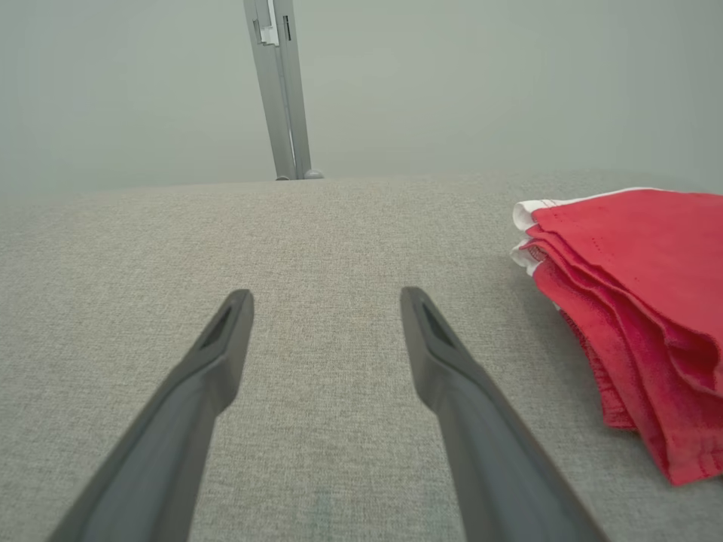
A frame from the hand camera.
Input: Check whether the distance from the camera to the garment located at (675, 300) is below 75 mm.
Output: no
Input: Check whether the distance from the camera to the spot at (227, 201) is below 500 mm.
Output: yes
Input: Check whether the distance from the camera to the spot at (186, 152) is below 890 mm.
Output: yes
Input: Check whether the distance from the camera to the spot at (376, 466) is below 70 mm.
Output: no
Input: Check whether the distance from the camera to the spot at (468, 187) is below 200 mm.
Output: no
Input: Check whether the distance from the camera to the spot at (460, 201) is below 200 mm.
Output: no
